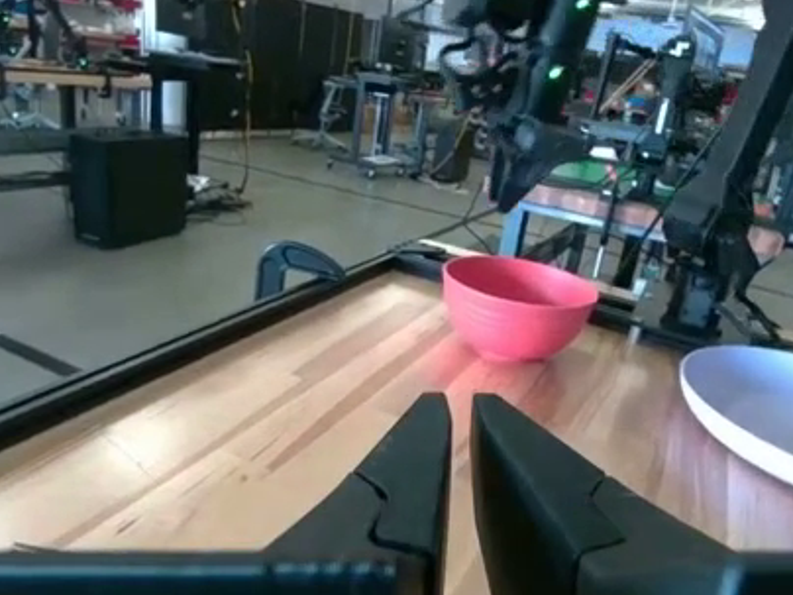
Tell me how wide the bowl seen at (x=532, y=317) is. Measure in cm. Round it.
14 cm
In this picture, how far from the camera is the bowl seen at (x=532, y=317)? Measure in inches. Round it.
22 in
